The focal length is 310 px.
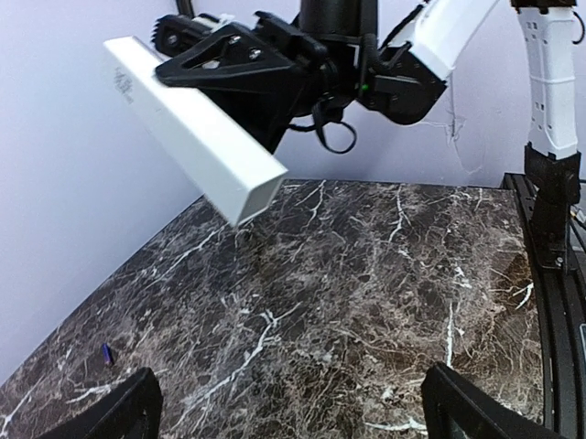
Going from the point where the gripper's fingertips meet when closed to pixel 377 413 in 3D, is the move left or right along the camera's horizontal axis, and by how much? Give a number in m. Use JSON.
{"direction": "right", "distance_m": 0.086}

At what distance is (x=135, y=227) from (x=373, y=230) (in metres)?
0.49

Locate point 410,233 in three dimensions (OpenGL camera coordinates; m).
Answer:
(0.201, -0.020, -0.477)

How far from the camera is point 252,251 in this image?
529 millimetres

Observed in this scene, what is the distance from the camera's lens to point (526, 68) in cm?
44.0

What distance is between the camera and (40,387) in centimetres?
33.0

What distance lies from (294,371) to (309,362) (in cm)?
2.0

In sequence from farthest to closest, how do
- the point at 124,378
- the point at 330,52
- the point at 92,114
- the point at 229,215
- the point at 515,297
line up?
the point at 92,114 > the point at 124,378 > the point at 515,297 > the point at 330,52 > the point at 229,215

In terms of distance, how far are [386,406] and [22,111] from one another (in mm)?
683

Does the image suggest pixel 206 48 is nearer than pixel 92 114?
Yes

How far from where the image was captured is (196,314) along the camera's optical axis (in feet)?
1.40

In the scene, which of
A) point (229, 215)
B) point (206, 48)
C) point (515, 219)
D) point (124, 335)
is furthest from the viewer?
point (515, 219)

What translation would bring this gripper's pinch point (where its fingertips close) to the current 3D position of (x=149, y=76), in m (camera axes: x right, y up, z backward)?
(-0.076, 0.133, -0.056)

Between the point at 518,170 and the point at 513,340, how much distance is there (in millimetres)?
451

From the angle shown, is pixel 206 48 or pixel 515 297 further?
pixel 515 297

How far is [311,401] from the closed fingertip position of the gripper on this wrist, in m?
0.23

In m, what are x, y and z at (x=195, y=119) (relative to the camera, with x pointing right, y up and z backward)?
(-0.043, 0.048, -0.140)

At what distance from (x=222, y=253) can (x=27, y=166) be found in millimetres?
395

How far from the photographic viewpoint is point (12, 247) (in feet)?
1.30

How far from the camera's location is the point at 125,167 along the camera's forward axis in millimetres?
611

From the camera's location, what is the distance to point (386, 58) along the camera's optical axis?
0.25 m

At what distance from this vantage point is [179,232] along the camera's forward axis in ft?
2.10

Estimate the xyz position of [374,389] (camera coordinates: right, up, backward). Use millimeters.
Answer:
(90, -171, -280)

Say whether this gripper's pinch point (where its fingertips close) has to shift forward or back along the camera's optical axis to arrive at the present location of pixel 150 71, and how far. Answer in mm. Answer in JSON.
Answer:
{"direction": "forward", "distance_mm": 58}

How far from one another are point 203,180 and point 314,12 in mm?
187

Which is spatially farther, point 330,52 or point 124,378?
point 124,378

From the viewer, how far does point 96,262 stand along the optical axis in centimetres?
55.7
